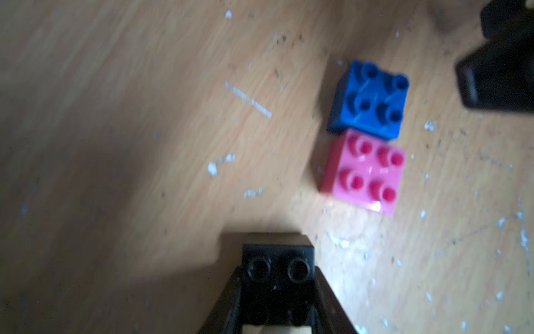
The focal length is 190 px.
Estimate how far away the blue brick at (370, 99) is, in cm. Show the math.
Actual size ~ 3.0 cm
Opposite edges: (363, 131), (378, 68)
Size in the image = sqrt((378 - 363)**2 + (131 - 68)**2) = 65 px
Distance from the camera = focal length * actual size / size in the image = 190 * 3.0 / 65 = 8.8 cm
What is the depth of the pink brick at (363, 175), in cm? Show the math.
Actual size ~ 3.2 cm
Opposite edges: (354, 203), (376, 138)
Size in the image = sqrt((376 - 354)**2 + (203 - 138)**2) = 69 px
Distance from the camera = focal length * actual size / size in the image = 190 * 3.2 / 69 = 8.8 cm
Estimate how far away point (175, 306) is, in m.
0.090
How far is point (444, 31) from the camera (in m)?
0.122
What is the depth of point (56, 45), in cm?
9.5
